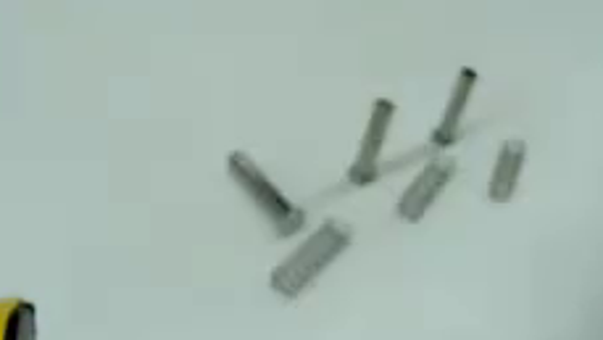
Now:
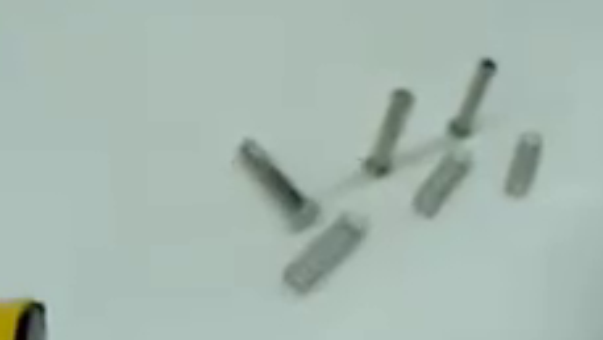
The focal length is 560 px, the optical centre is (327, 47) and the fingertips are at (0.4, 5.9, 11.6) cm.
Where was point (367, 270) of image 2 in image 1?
[354, 274]
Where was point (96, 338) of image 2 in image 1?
out of view
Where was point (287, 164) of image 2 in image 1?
[273, 173]
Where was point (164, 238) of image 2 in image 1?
[156, 245]
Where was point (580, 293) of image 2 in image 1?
[572, 295]
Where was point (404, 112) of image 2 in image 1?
[386, 120]
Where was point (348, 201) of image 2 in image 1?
[333, 208]
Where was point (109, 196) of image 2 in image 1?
[101, 205]
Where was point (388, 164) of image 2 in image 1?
[372, 172]
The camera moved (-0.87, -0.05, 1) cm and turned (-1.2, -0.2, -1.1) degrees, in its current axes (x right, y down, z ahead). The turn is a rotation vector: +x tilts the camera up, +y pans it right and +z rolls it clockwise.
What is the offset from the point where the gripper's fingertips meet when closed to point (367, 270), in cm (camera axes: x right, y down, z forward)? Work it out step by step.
Match in image 1: (354, 274)
Lens distortion: too large to triangulate
Depth ≈ 26.7 cm
Right of the camera ≈ 2.0 cm
Down from the camera ≈ 11.2 cm
From the fingertips = (right, down, depth) − fingertips = (2.0, 11.2, 26.7) − (0.4, 5.9, 11.6) = (1.6, 5.3, 15.1) cm
If I closed now, would that point be between the fingertips? no
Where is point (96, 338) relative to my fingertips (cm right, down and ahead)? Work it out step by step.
Match in image 1: out of view, so can't triangulate
Depth ≈ 20.6 cm
Right of the camera ≈ -10.1 cm
Down from the camera ≈ 12.7 cm
From the fingertips = (right, down, depth) − fingertips = (-10.1, 12.7, 20.6) − (0.4, 5.9, 11.6) = (-10.5, 6.8, 9.0) cm
If I closed now, would that point be between the fingertips? no
